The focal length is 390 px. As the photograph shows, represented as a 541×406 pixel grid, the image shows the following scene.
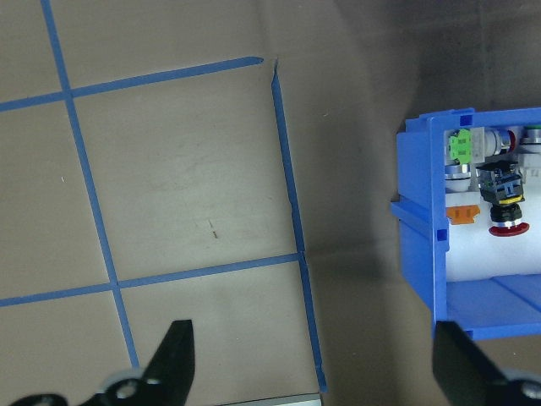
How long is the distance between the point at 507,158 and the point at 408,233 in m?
0.134

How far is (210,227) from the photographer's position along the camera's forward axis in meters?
0.479

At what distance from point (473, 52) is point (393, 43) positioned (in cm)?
9.1

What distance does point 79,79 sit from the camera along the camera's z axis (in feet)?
1.477

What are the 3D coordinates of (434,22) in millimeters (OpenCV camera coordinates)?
(178, -200, 432)

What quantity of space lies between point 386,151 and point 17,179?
0.444 m

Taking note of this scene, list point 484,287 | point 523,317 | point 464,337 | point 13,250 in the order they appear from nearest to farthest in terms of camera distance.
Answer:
point 464,337 → point 523,317 → point 484,287 → point 13,250

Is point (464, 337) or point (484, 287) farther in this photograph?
point (484, 287)

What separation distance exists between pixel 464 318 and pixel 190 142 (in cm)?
34.5

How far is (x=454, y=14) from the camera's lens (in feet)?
1.413

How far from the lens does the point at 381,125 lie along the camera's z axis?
1.487ft

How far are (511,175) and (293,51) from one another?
0.873 feet

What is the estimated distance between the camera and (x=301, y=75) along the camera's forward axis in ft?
1.460

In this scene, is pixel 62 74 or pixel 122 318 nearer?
pixel 62 74

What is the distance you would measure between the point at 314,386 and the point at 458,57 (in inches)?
17.30

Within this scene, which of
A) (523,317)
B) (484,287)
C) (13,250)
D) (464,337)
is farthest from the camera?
(13,250)

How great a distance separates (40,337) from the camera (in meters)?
0.509

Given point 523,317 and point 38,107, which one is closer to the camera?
point 523,317

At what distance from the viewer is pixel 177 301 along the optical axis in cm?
49.7

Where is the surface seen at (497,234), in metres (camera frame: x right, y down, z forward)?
(0.240, 0.034, 0.420)

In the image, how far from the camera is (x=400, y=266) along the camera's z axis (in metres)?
0.483

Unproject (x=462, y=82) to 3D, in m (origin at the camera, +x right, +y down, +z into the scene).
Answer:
(0.214, -0.137, 0.443)

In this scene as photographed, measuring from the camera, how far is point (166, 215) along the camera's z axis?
477mm
